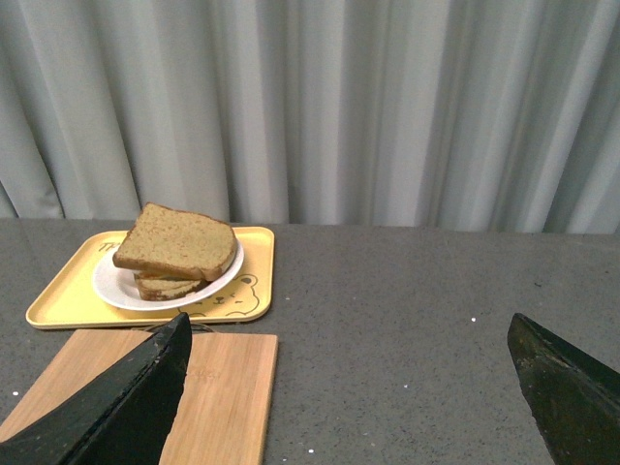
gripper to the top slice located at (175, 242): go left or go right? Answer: Left
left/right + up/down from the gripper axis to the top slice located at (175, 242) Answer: 18.7cm to the left and 19.1cm down
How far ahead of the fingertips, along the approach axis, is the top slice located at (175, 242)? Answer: 35.9cm
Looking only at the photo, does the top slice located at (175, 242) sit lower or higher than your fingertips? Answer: Higher
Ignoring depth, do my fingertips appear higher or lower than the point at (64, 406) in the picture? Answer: Higher
